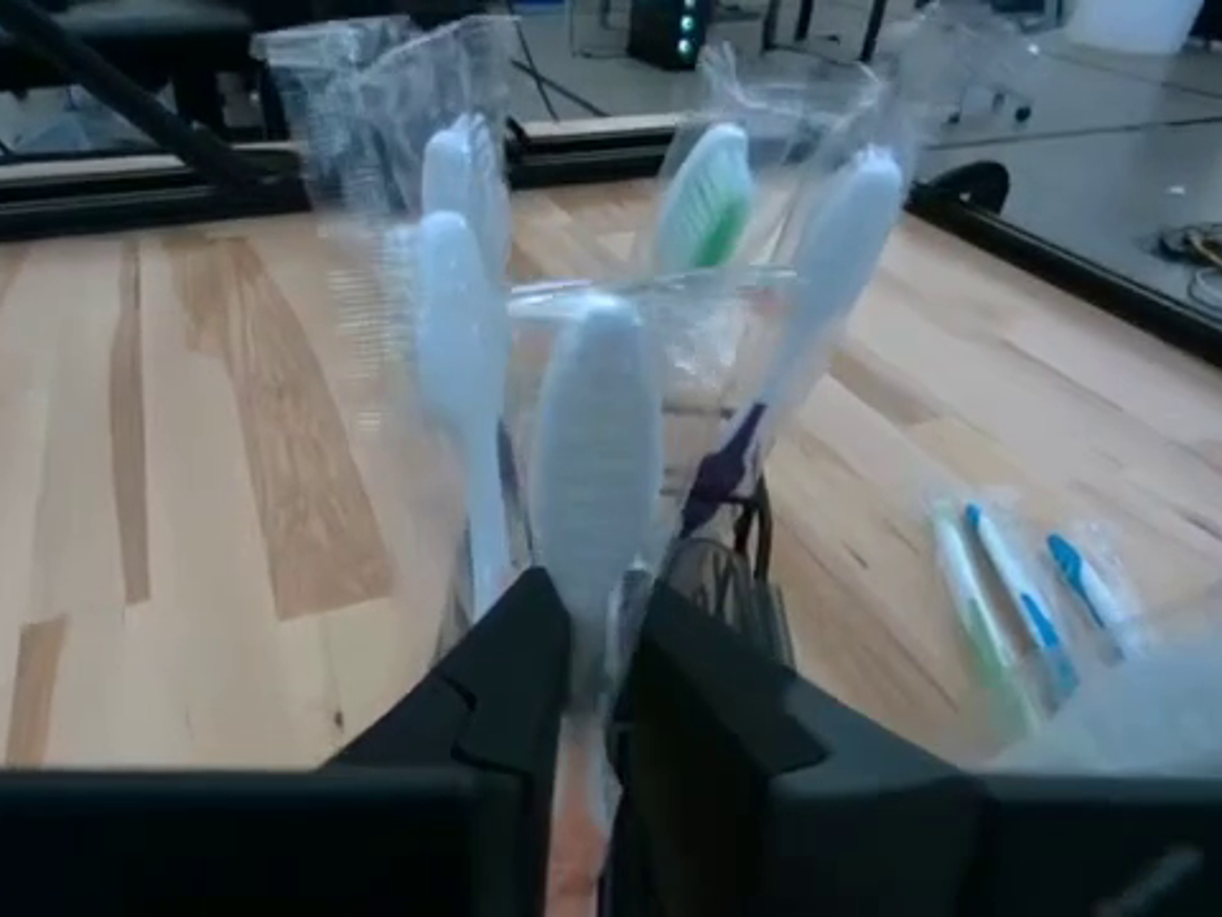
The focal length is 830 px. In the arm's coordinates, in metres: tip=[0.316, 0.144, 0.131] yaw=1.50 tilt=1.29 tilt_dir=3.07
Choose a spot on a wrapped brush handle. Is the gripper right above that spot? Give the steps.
Wrapped brush handle: pixel (594, 459)
Where the gripper would land: (592, 602)
Error right in the picture ≈ -0.002 m
Error up in the picture ≈ -0.003 m
Picture right, in the arm's axes = (cos(yaw), sin(yaw)) = (cos(1.50), sin(1.50)) = (0.071, 0.997)
Picture up, in the arm's axes = (-sin(yaw), cos(yaw)) = (-0.997, 0.071)
Move = error right × picture right + error up × picture up = -0.002 × (0.071, 0.997) + (-0.003) × (-0.997, 0.071) = (0.003, -0.002) m
Goal = tip + move = (0.316, 0.144) + (0.003, -0.002) = (0.319, 0.142) m
Distance to move = √(0.003² + (-0.002)²) = 0.004 m
Lined up (within 0.02 m)? 0.004 < 0.02, so yes
